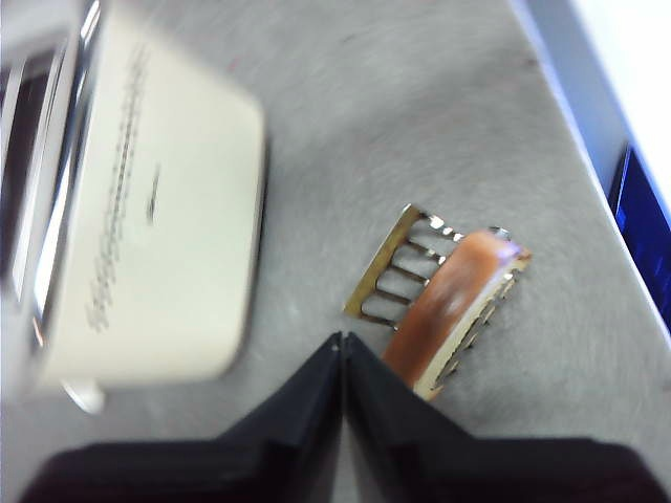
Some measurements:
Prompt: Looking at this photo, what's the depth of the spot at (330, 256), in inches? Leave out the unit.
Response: 15.3

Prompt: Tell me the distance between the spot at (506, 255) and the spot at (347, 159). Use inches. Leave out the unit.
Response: 8.9

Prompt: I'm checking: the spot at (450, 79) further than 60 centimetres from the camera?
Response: nope

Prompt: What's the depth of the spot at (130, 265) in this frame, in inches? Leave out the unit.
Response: 12.0

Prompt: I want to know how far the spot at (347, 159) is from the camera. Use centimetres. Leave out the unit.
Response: 39.6

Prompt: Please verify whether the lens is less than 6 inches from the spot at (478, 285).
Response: nope

